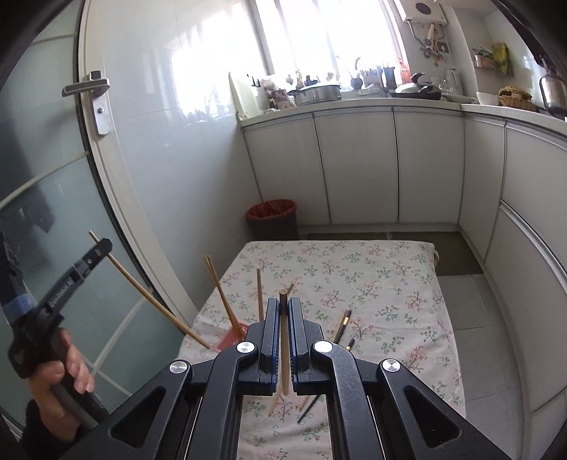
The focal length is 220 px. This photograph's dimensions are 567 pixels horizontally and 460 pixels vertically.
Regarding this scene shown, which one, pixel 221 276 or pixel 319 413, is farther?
pixel 221 276

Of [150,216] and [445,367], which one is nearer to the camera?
[445,367]

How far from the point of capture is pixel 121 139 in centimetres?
43.3

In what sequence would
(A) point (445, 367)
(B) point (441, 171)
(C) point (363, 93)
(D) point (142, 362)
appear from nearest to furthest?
(A) point (445, 367)
(D) point (142, 362)
(B) point (441, 171)
(C) point (363, 93)

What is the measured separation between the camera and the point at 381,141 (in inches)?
35.68

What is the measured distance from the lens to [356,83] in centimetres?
117.0

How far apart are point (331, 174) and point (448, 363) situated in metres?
1.010

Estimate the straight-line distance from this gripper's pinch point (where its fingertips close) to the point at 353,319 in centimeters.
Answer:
36.4

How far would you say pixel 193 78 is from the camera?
663 mm

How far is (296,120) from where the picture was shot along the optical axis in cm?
96.7

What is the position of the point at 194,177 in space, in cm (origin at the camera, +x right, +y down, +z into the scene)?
(-34.9, -27.7, 75.8)

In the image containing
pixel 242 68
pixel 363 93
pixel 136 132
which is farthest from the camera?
pixel 363 93

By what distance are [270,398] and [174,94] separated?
38.35 inches

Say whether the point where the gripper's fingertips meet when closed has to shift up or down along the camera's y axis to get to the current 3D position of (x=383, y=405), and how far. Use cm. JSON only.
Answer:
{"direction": "down", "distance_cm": 1.7}

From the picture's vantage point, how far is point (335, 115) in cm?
89.9

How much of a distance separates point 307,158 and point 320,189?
188mm

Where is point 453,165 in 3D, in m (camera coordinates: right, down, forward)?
(0.885, -0.437, 0.825)

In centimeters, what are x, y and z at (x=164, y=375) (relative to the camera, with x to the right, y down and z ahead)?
(-4.2, 4.5, 5.8)

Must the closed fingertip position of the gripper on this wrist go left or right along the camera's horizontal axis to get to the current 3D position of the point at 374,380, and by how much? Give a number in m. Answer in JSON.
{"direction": "right", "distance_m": 0.031}

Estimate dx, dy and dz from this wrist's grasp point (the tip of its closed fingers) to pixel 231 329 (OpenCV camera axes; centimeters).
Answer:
(-9.6, 11.0, 23.8)

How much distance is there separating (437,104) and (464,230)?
69.9cm

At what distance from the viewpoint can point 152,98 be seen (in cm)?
50.3

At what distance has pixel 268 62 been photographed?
1.278 m

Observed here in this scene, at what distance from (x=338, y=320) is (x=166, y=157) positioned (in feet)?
2.362

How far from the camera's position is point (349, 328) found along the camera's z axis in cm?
42.5

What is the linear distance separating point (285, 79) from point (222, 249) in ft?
4.472

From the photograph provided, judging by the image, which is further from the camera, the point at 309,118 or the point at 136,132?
the point at 309,118
